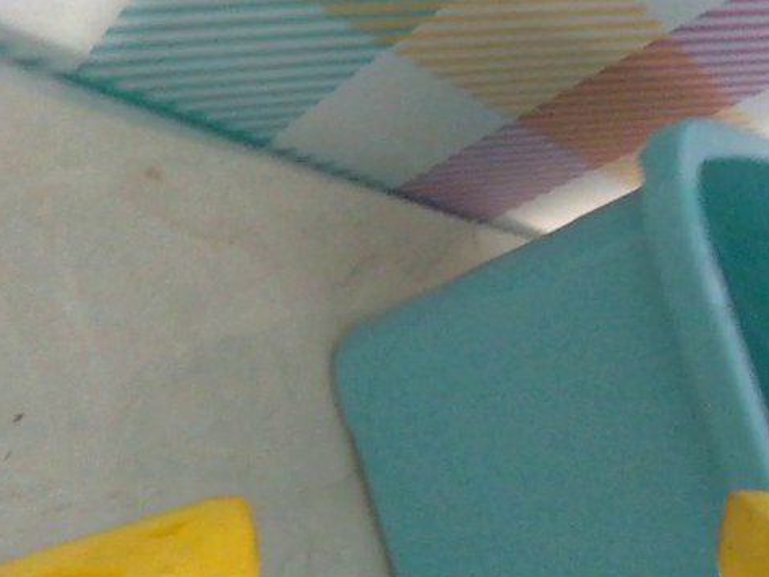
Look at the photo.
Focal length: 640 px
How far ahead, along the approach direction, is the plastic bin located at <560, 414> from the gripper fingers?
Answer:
about 104 mm
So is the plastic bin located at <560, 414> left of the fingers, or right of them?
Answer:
right
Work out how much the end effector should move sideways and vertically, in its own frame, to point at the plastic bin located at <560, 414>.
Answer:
right: 26 mm and down: 59 mm
